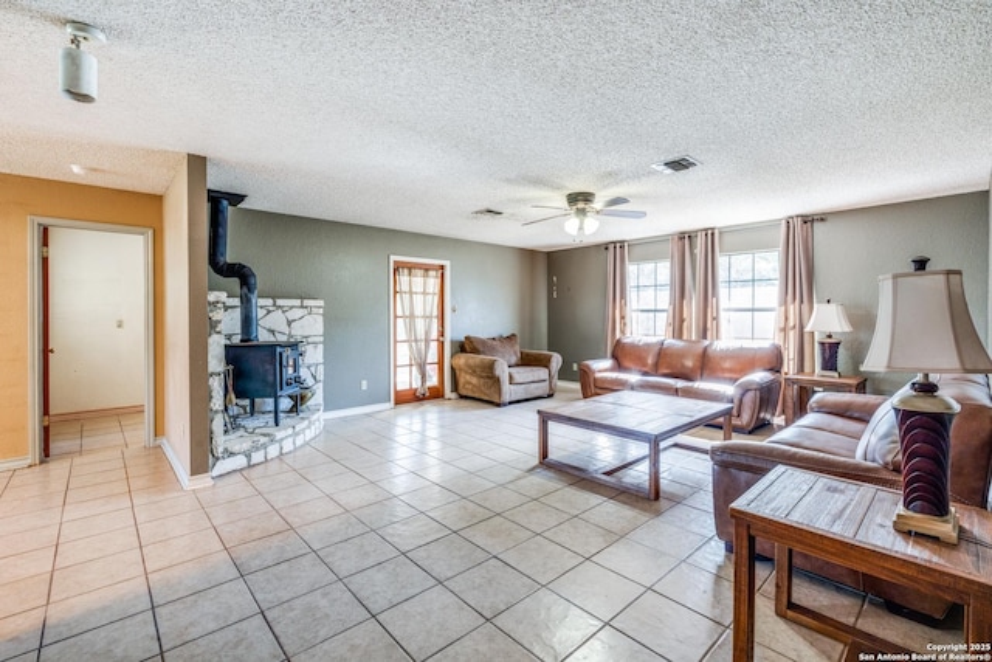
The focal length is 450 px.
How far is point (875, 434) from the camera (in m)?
2.072
